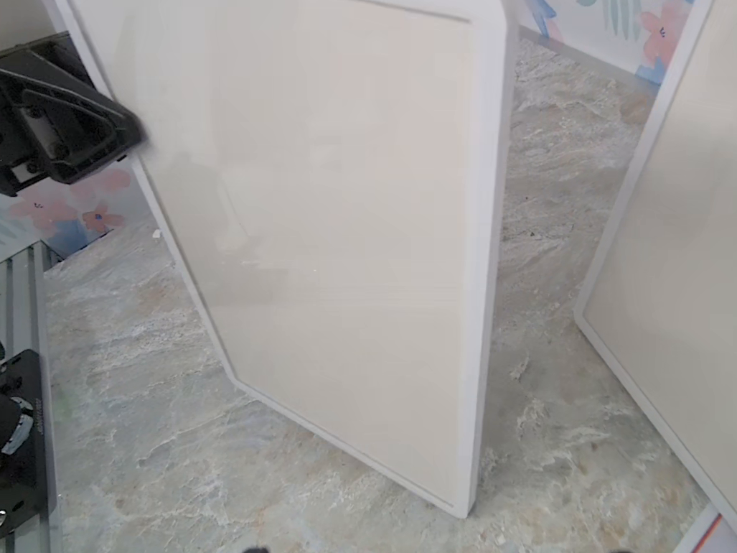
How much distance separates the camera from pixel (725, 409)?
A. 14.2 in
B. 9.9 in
B. 9.9 in
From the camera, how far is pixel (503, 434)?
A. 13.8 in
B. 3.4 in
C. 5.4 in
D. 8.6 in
A. 13.8 in
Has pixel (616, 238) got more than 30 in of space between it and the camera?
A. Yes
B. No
B. No
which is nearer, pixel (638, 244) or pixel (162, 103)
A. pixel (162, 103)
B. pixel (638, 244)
A. pixel (162, 103)
